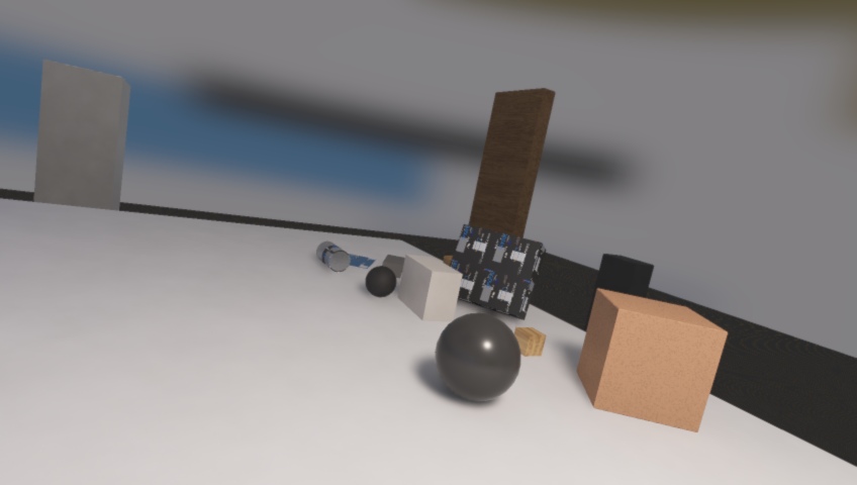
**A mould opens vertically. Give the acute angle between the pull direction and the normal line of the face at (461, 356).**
76°.

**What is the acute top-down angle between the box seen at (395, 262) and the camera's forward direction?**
0°.

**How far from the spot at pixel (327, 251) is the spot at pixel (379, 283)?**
14.7 cm.

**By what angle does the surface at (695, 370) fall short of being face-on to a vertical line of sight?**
90°.

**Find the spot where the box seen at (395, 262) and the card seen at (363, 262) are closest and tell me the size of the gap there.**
2.2 cm.

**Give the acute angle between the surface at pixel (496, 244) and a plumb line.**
19°.

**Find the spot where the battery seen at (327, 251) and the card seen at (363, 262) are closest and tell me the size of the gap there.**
0.6 cm.

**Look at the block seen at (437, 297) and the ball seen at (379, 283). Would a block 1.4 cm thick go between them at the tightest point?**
No.

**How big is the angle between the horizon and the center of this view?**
8°.

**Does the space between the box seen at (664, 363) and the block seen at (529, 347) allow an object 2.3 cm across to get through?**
Yes.

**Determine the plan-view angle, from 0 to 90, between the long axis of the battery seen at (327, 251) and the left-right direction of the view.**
60°.

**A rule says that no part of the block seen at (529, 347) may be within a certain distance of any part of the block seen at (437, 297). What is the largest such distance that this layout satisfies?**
7.9 cm.

